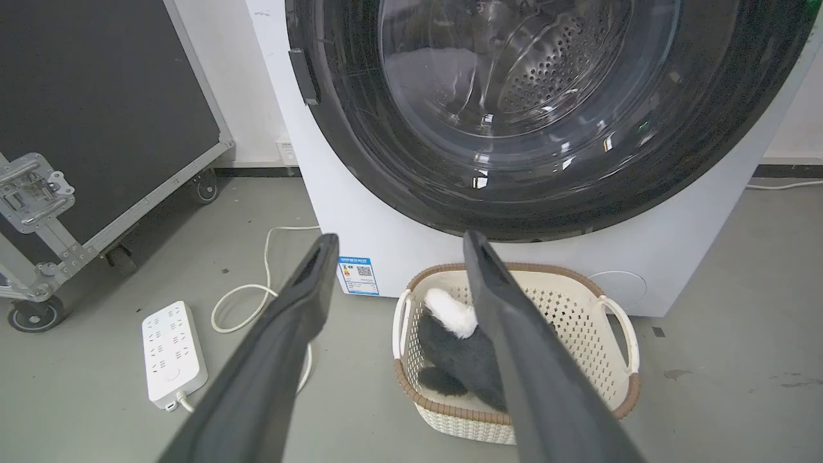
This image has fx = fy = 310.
Determine the physical width of the power strip. Answer in inches. Roughly is fine. -> Approximately 4 inches.
Which is farther out, the power strip or the machine at (555, 124)? -> The power strip.
